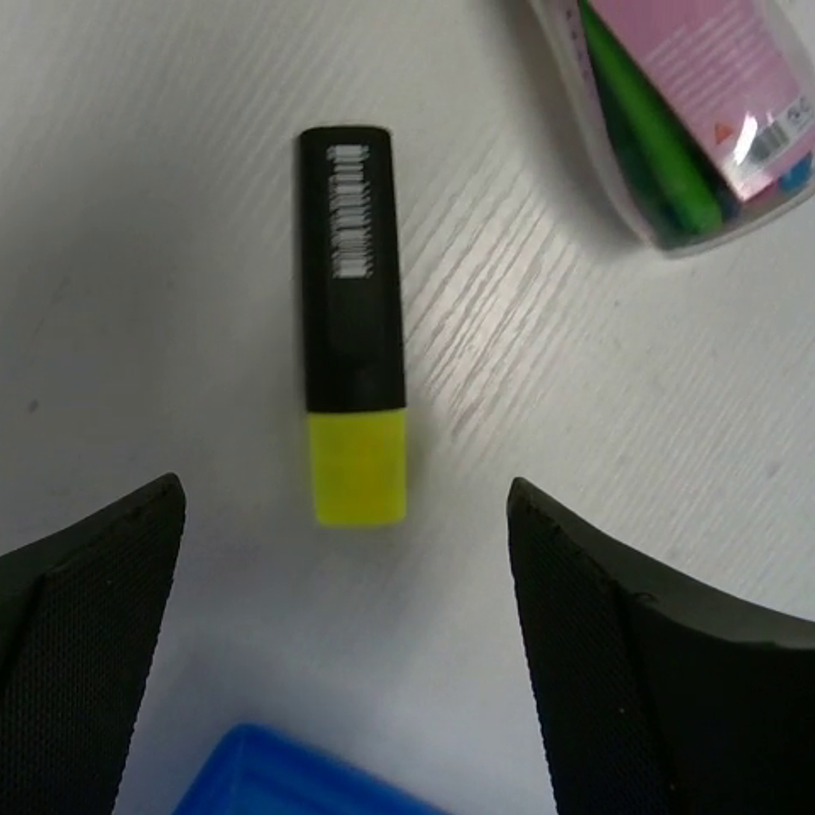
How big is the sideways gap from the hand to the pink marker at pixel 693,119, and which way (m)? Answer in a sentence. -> The sideways correction needed to align the end effector with the pink marker at pixel 693,119 is 0.075 metres to the right.
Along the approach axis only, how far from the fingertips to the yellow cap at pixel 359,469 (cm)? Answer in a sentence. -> The fingertips would draw even with the yellow cap at pixel 359,469 after a forward move of 2.1 centimetres.
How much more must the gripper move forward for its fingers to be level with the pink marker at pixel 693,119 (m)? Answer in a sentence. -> The pink marker at pixel 693,119 lies ahead of the gripper tips, along the gripper axis, by 0.058 metres.
